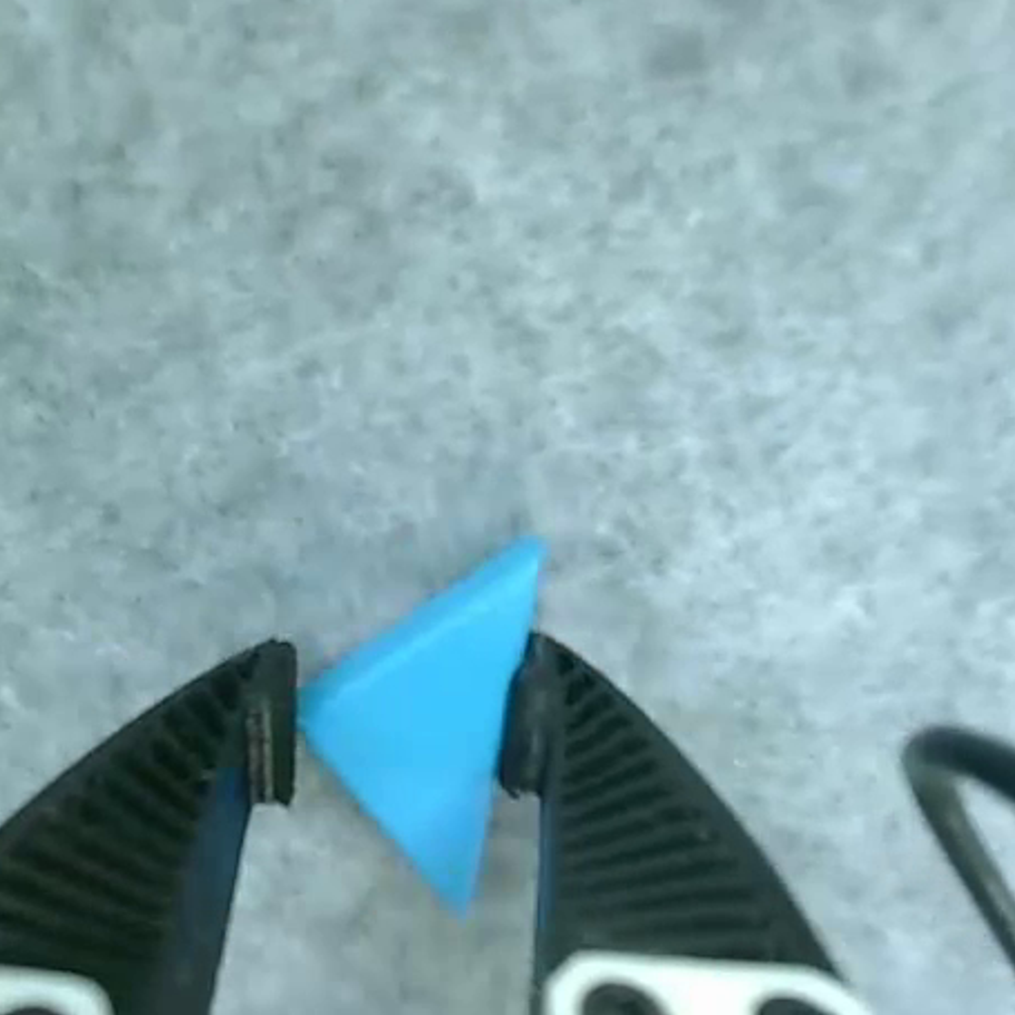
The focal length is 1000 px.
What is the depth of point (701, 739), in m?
0.124
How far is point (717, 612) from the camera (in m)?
0.118
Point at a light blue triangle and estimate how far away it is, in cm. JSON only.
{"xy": [402, 717], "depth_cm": 11.1}
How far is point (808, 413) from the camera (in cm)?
11.0
